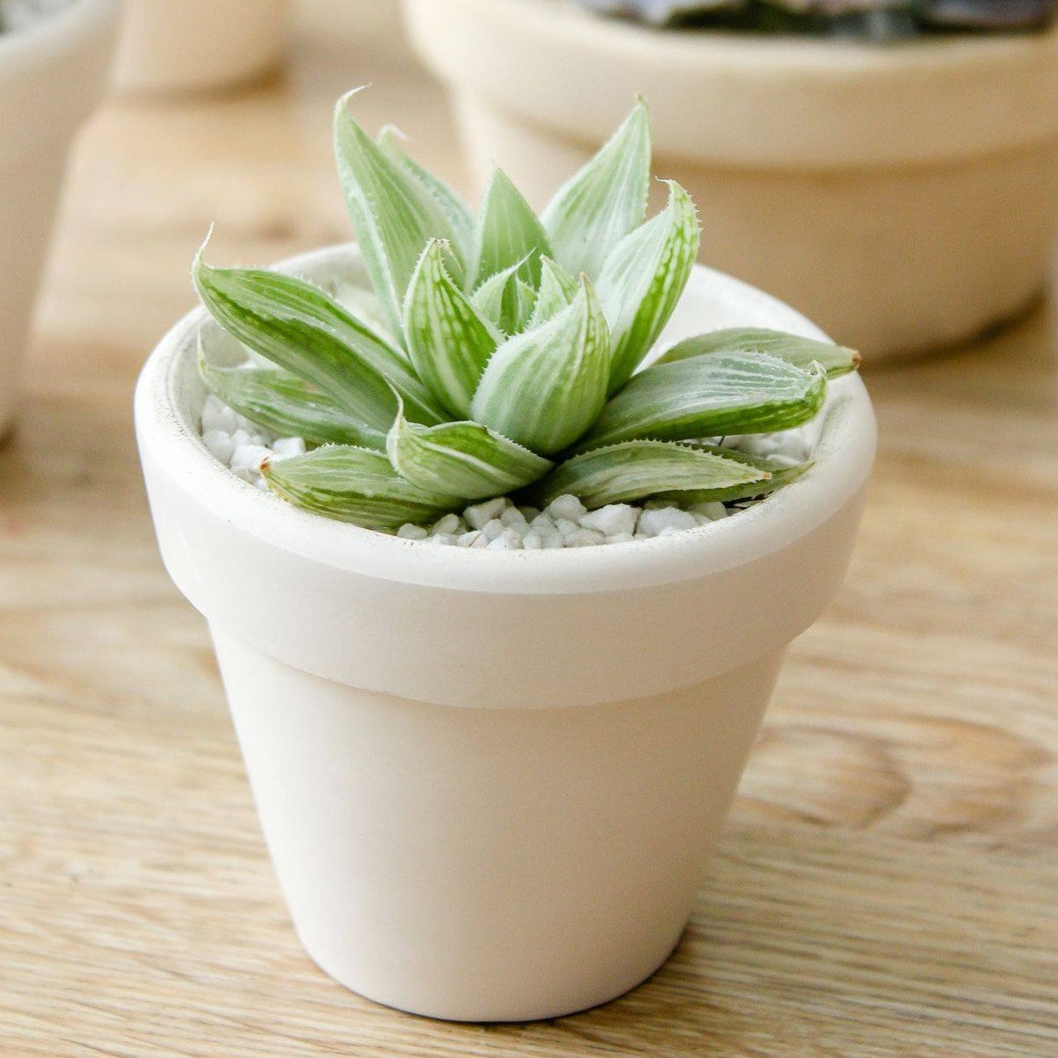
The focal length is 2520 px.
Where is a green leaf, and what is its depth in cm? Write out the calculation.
Location: (315, 342)
Opposite edges: (196, 265), (439, 420)
Size in pixels = √((439 - 196)² + (420 - 265)²) = 288 px
Physical size ≈ 3.1 cm
Distance = focal length × physical size / size in pixels = 2520 × 3.1 / 288 = 27.1 cm
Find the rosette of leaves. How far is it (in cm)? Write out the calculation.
Location: (506, 347)
Opposite edges: (209, 310), (855, 363)
Size in pixels = √((855 - 209)² + (363 - 310)²) = 648 px
Physical size ≈ 7.1 cm
Distance = focal length × physical size / size in pixels = 2520 × 7.1 / 648 = 27.6 cm
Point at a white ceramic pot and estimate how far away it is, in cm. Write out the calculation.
Location: (496, 703)
Opposite edges: (236, 708), (771, 692)
Size in pixels = √((771 - 236)² + (708 - 692)²) = 535 px
Physical size ≈ 5.8 cm
Distance = focal length × physical size / size in pixels = 2520 × 5.8 / 535 = 27.3 cm
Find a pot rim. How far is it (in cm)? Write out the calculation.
Location: (506, 566)
Opposite edges: (141, 445), (850, 497)
Size in pixels = √((850 - 141)² + (497 - 445)²) = 711 px
Physical size ≈ 7.4 cm
Distance = focal length × physical size / size in pixels = 2520 × 7.4 / 711 = 26.2 cm
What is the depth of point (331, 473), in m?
0.27
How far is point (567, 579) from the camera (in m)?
0.26
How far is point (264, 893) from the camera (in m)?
0.32
